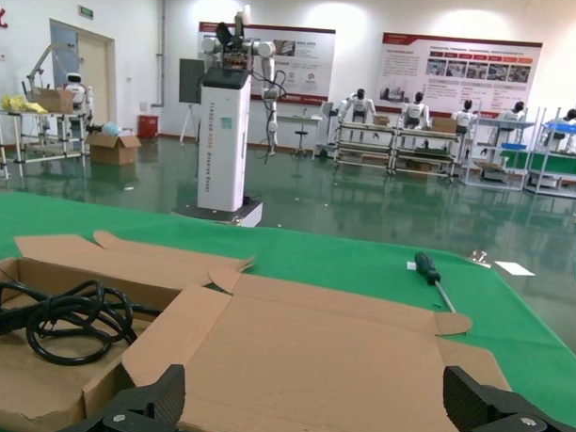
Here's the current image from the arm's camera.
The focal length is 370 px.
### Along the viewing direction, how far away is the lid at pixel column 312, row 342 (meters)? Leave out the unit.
0.36

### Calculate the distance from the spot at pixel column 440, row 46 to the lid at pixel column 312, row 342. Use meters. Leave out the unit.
6.95

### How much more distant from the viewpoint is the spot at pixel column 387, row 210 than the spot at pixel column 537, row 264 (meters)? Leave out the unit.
1.13

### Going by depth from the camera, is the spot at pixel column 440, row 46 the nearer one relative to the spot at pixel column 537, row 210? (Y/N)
N

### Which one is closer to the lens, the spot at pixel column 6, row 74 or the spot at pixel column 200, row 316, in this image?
spot at pixel column 200, row 316

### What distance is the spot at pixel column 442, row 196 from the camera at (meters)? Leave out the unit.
5.04

